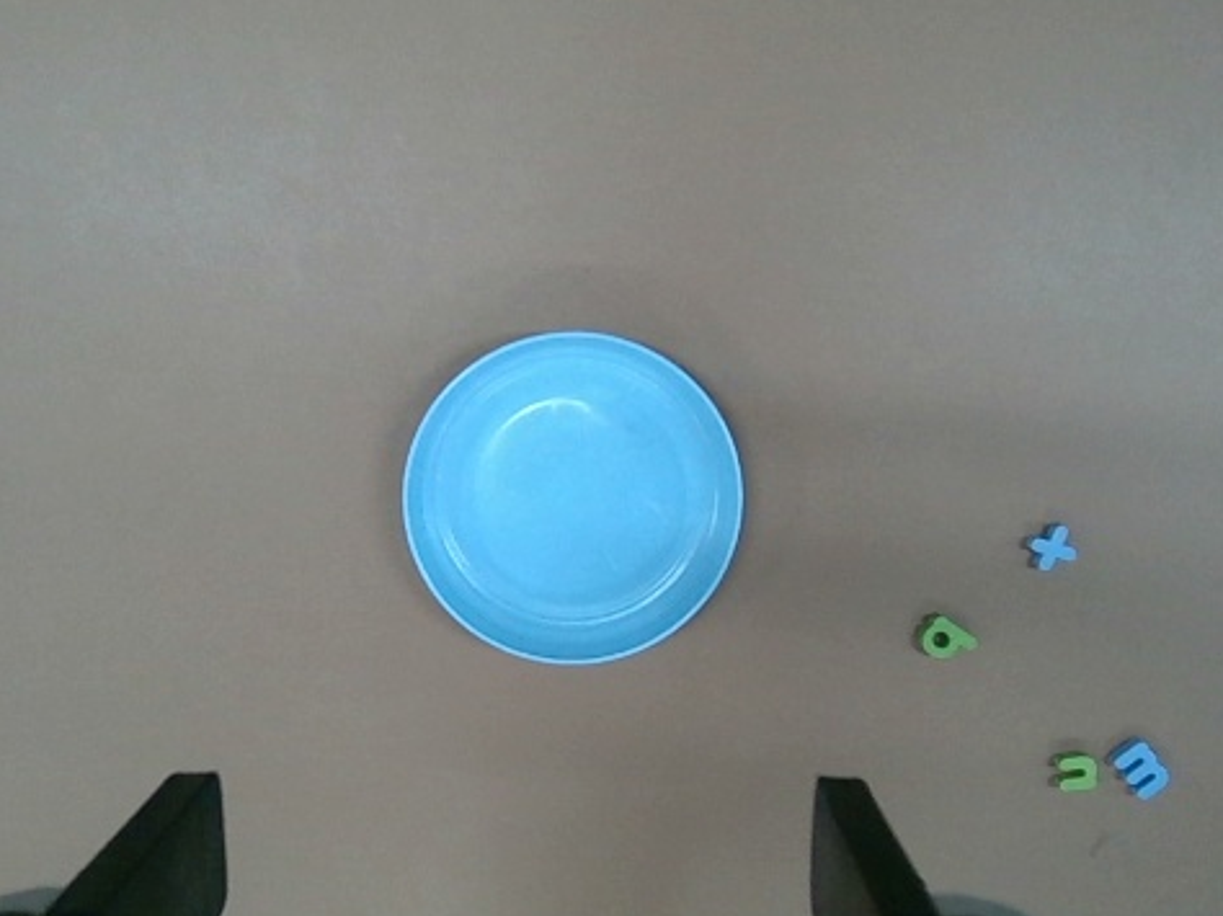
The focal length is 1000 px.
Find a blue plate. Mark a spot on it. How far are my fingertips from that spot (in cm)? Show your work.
Where the fingertips would meet: at (518, 835), depth ≈ 16.4 cm
Blue plate: at (576, 491), depth ≈ 60.9 cm
Forward = object depth − fingertip depth = 60.9 − 16.4 = 44.5 cm
Right of the fingertips ≈ 0.8 cm
Down from the fingertips ≈ -4.2 cm
Total distance = √(forward² + right² + down²) = √(44.5² + 0.8² + (-4.2)²) = 44.7 cm
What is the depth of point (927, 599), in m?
0.63
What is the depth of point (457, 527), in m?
0.61
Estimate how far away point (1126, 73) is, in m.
0.58
